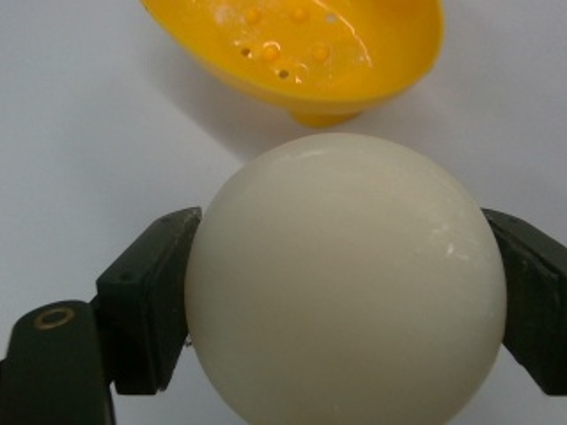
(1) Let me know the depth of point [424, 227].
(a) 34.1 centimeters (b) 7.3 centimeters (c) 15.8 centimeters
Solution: (b) 7.3 centimeters
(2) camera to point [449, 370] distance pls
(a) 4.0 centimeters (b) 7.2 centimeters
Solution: (b) 7.2 centimeters
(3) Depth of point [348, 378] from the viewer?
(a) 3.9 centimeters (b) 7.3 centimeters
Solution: (b) 7.3 centimeters
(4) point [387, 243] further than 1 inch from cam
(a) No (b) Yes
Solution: (b) Yes
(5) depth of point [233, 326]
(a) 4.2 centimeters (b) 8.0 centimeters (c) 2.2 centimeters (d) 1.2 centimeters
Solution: (b) 8.0 centimeters
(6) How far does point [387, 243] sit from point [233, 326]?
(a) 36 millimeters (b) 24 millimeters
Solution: (a) 36 millimeters
